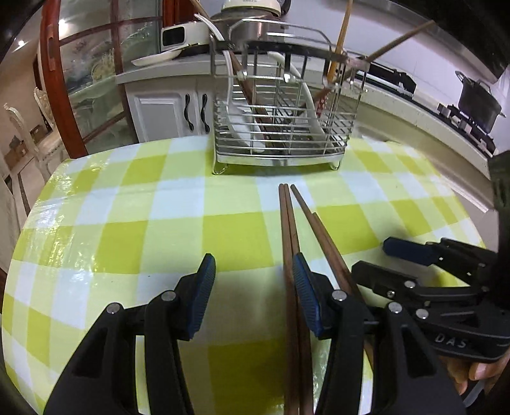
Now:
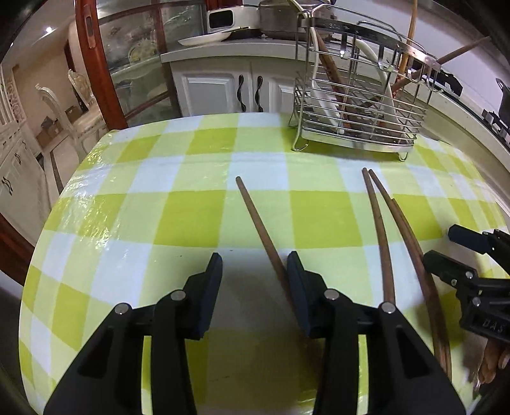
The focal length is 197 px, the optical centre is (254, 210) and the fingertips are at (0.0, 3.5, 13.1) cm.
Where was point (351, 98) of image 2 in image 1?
[270, 117]
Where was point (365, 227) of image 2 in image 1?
[278, 247]
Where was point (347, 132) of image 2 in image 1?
[263, 150]
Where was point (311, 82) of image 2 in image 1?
[225, 105]
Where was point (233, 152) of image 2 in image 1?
[159, 180]
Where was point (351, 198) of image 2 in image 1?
[264, 218]
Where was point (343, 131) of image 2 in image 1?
[258, 150]
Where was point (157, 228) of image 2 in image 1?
[95, 257]
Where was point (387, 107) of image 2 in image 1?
[309, 119]
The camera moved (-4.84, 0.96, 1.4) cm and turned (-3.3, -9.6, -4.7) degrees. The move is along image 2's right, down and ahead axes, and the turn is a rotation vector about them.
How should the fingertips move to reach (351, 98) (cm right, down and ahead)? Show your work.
In image 1: (270, 117)
Lens distortion: too large to triangulate
Depth by eye ≈ 14.6 cm
Right of the camera ≈ 9.1 cm
Down from the camera ≈ -10.4 cm
From the fingertips = (right, down, depth) - fingertips = (9.1, -10.4, 14.6) - (0.0, 3.5, 13.1) = (9.1, -13.9, 1.5) cm
Would the fingertips close on that exact spot? no
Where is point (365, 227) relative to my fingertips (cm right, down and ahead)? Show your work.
In image 1: (278, 247)
Lens distortion: too large to triangulate
Depth by eye ≈ 14.7 cm
Right of the camera ≈ 9.4 cm
Down from the camera ≈ 1.5 cm
From the fingertips = (right, down, depth) - fingertips = (9.4, 1.5, 14.7) - (0.0, 3.5, 13.1) = (9.4, -2.0, 1.6) cm
Would the fingertips close on that exact spot? no
